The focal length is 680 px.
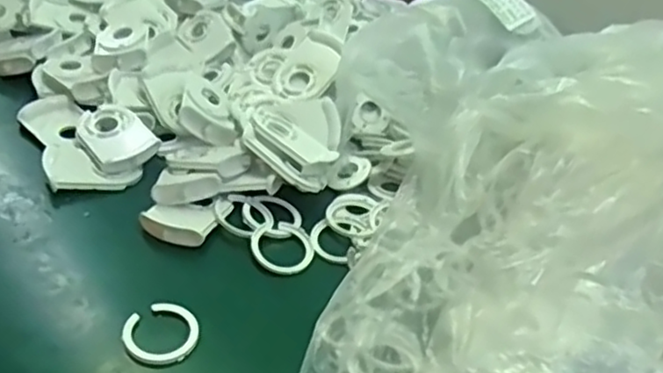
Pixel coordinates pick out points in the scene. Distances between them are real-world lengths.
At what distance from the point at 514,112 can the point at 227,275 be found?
25.6 centimetres

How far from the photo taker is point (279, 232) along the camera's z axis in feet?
1.880

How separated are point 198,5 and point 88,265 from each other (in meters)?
0.403

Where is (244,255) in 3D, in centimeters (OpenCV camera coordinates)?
(-7.1, 5.7, 55.8)

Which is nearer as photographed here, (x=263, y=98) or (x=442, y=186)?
(x=442, y=186)

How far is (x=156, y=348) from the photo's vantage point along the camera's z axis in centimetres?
46.4

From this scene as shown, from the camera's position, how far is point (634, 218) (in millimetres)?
467

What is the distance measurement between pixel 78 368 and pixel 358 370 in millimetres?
184

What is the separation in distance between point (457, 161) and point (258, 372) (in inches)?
7.96

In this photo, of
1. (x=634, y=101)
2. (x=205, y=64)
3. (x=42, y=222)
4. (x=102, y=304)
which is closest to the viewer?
(x=634, y=101)

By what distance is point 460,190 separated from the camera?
46.9 centimetres

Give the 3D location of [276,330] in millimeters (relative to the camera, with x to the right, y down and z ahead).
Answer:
(-41, 108, 509)

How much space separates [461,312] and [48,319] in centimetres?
28.8

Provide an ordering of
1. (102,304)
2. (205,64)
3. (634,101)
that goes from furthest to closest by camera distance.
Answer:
(205,64) > (102,304) > (634,101)

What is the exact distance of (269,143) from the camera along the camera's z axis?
60.3 centimetres

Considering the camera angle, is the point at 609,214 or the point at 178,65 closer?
the point at 609,214

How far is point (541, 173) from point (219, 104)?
0.337m

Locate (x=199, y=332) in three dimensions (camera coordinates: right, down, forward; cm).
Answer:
(-9.4, 10.4, 48.3)

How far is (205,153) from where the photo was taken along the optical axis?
2.059ft

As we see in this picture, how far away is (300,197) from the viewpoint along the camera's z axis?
2.093 feet

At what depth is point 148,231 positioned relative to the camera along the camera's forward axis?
0.552m

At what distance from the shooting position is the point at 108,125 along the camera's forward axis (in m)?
0.658

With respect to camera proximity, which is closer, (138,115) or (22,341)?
(22,341)
